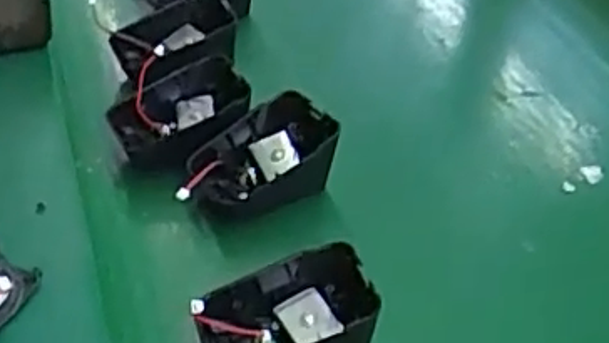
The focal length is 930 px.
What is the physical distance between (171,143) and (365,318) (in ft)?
0.519

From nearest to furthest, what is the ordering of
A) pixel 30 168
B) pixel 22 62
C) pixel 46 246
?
pixel 46 246 → pixel 30 168 → pixel 22 62

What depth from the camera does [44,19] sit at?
0.536 m

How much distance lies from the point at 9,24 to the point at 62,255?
0.180m

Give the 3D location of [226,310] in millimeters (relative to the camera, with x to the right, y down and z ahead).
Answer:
(-31, 55, 369)

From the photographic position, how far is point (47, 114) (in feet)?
1.621

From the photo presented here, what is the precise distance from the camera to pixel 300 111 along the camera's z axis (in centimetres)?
46.2

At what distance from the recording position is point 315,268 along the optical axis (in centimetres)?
37.8

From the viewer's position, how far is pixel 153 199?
1.495 feet

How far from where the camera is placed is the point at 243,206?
43.9cm

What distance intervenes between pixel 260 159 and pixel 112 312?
110 mm

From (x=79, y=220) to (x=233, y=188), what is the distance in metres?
0.074

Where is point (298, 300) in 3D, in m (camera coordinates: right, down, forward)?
(-0.002, 0.053, 0.379)

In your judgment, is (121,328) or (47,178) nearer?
(121,328)

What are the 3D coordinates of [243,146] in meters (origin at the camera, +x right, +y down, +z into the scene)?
(-0.031, -0.012, 0.466)

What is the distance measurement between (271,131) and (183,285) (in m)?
0.097

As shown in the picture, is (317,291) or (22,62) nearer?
(317,291)

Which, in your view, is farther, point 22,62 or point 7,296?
point 22,62

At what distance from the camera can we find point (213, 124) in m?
0.455

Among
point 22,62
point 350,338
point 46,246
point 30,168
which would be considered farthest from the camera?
point 22,62

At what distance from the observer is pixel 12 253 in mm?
404

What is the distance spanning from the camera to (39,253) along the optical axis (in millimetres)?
409

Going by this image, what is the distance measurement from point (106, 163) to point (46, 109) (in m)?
0.056
